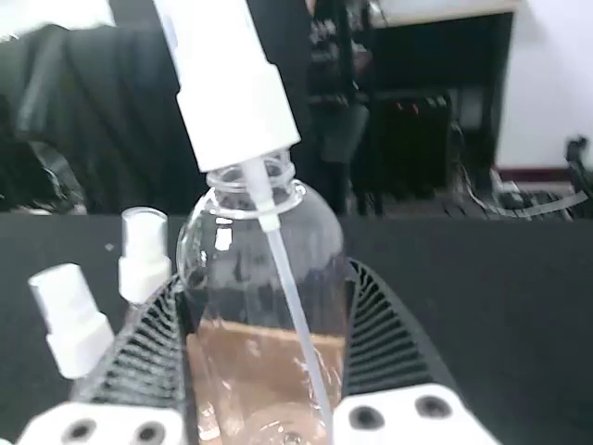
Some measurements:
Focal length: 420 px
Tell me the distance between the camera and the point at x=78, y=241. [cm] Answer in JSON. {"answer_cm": 50.1}
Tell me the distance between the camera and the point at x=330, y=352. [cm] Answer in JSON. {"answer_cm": 11.6}
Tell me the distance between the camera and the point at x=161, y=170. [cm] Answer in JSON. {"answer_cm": 63.7}
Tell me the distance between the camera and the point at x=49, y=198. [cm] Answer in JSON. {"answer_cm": 142.6}
